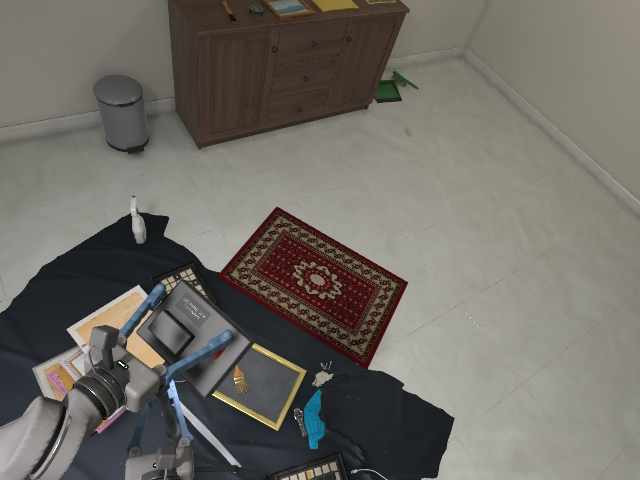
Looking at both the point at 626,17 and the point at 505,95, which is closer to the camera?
the point at 626,17

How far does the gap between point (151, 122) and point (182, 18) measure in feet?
2.577

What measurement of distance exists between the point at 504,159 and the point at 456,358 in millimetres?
1820

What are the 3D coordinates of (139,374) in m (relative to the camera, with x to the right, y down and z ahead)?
(-0.243, 0.181, 0.563)

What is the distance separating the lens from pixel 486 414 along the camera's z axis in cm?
208.0

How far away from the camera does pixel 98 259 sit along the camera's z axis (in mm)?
2095

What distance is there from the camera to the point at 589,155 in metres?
3.410

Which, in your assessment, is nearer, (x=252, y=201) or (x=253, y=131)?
(x=252, y=201)

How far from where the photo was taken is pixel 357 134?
308.3cm

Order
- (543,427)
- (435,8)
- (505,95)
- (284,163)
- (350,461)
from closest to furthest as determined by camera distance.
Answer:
1. (350,461)
2. (543,427)
3. (284,163)
4. (435,8)
5. (505,95)

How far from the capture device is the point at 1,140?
2345 mm

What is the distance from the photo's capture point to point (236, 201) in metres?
2.490

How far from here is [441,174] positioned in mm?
3035

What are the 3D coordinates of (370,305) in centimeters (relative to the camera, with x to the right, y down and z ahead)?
(27.6, 35.8, 228.2)

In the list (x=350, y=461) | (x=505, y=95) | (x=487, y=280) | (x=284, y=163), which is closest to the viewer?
(x=350, y=461)

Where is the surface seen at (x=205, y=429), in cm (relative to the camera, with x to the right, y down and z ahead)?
(-48.4, 80.2, 176.8)

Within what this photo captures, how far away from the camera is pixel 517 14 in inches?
138.41

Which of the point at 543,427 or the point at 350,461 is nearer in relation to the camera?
the point at 350,461

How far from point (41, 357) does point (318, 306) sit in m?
1.266

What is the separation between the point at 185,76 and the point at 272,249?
43.80 inches

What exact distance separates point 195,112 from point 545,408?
252.1 cm

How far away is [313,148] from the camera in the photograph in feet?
9.499

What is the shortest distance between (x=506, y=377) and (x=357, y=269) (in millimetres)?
974
